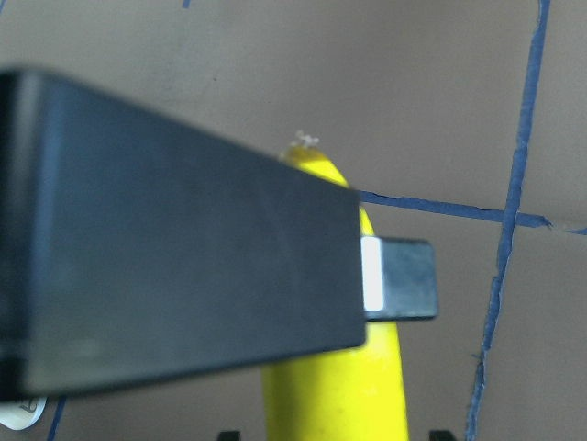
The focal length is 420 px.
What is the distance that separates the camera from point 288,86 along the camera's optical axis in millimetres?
442

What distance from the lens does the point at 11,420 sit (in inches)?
18.61

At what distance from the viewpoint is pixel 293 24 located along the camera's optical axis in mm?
458

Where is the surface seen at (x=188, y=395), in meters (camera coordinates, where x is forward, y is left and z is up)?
(0.404, 0.101, -0.168)

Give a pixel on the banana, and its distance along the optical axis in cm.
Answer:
(340,405), 10.1 cm

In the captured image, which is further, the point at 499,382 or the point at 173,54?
the point at 173,54

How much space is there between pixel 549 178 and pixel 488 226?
0.191 feet

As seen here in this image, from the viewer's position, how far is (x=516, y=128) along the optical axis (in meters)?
0.346

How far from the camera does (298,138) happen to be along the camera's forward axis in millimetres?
420

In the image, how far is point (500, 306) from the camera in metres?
0.322

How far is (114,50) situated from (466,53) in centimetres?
44.1

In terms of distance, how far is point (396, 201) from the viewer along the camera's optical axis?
1.214ft

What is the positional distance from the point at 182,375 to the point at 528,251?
0.335m

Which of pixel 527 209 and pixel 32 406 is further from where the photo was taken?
pixel 32 406

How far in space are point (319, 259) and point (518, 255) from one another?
12.25 inches

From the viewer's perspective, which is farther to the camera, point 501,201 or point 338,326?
point 501,201

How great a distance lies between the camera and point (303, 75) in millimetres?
438

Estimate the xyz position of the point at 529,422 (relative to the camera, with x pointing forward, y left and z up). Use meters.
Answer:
(0.298, -0.166, -0.143)
